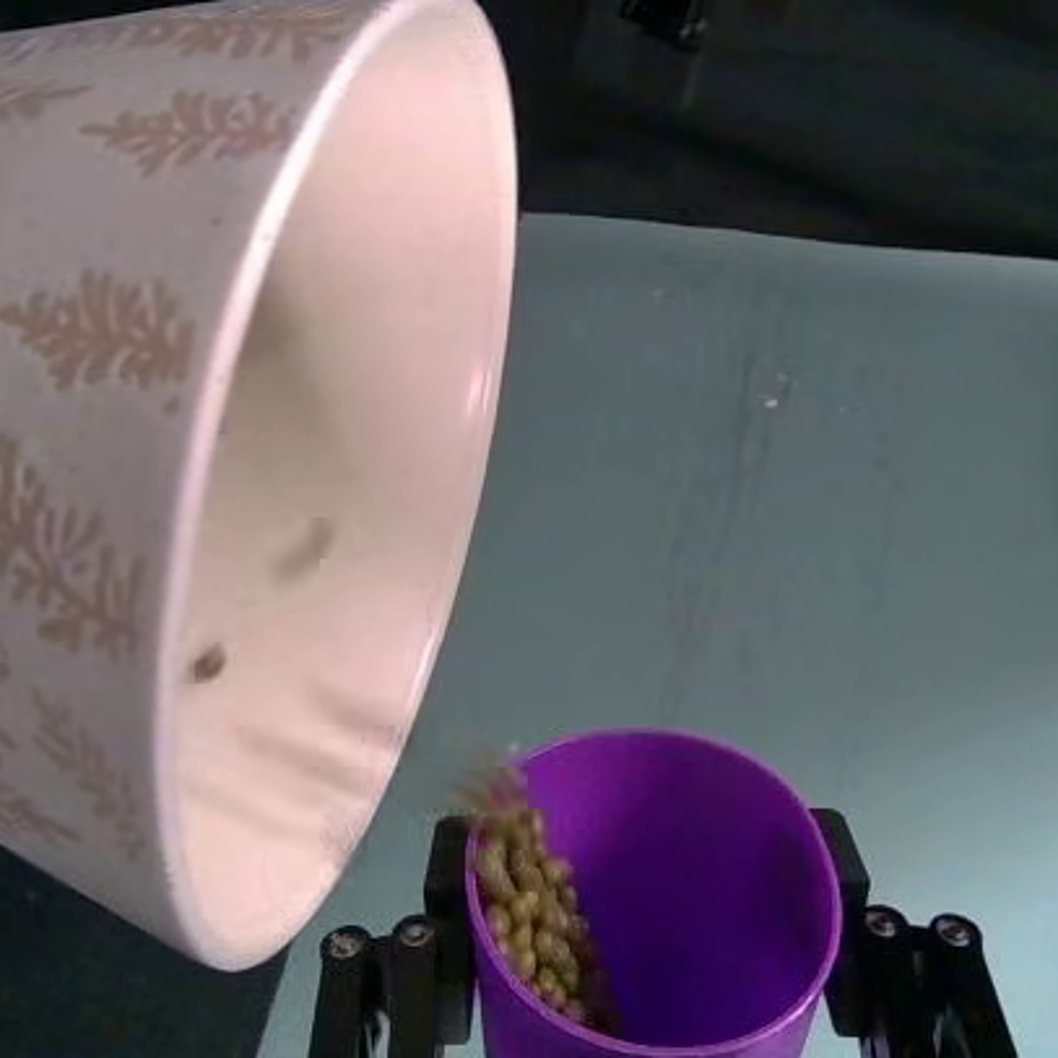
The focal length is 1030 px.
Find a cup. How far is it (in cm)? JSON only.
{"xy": [120, 308], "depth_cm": 9.2}
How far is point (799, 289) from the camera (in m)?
0.895
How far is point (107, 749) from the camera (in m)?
0.094
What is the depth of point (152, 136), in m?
0.098
